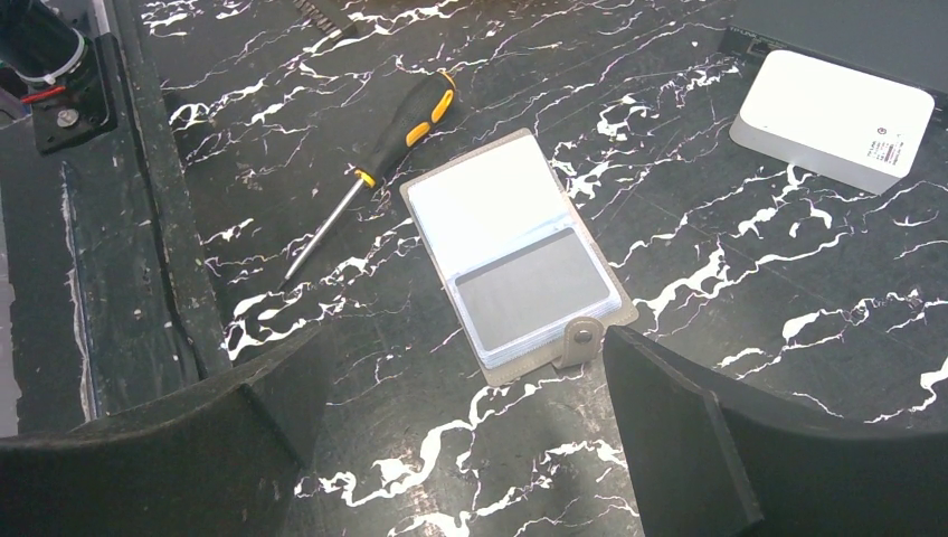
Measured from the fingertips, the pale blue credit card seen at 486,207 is one hundred eighty-nine millimetres away.
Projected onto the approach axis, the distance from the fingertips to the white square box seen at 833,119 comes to one hundred ninety-four millimetres.
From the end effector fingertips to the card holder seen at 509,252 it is one hundred seventy-six millimetres.
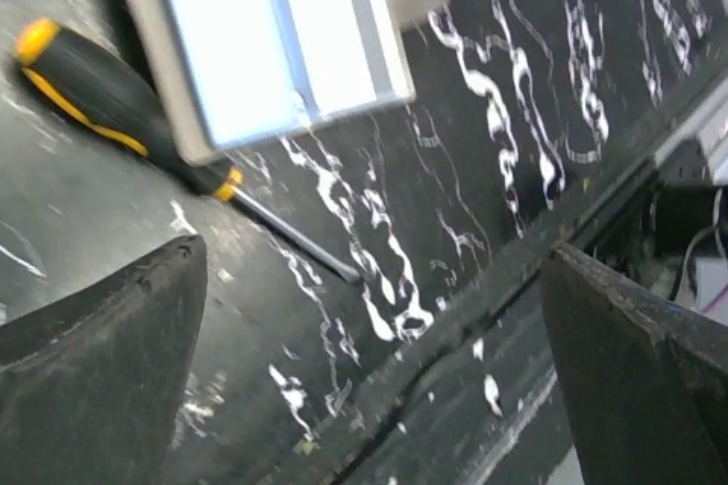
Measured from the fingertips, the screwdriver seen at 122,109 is one hundred fifty-five millimetres away.
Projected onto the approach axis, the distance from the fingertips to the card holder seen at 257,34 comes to one hundred sixty-three millimetres.
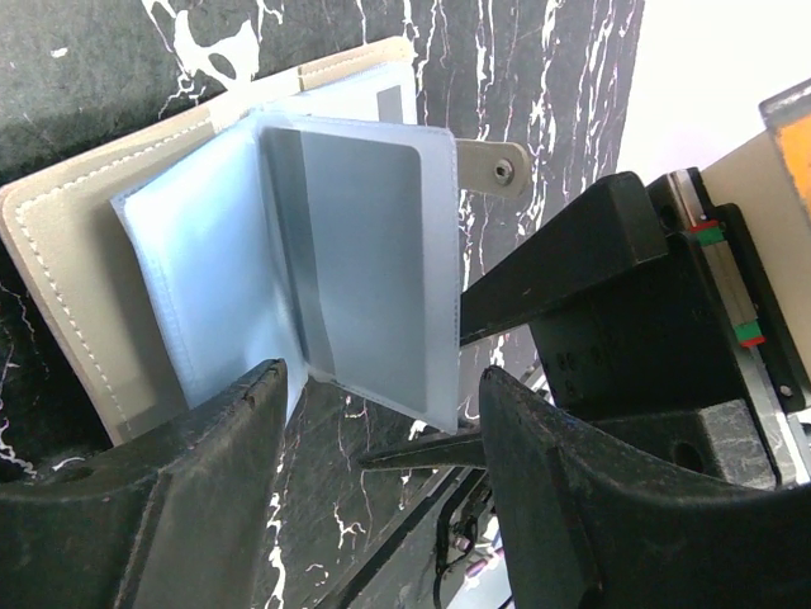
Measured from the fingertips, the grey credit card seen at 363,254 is thirty-three millimetres away.
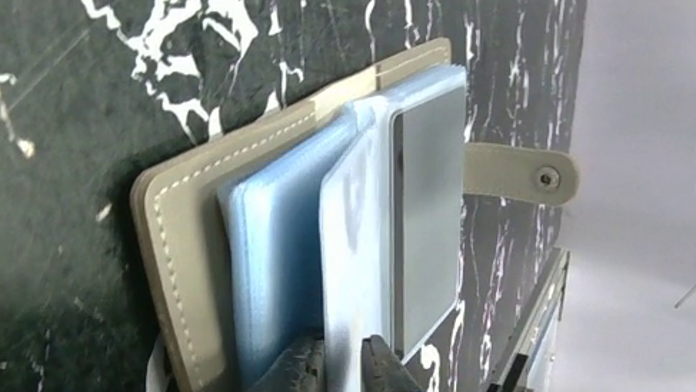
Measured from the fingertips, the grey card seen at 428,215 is seventy-four millimetres away.
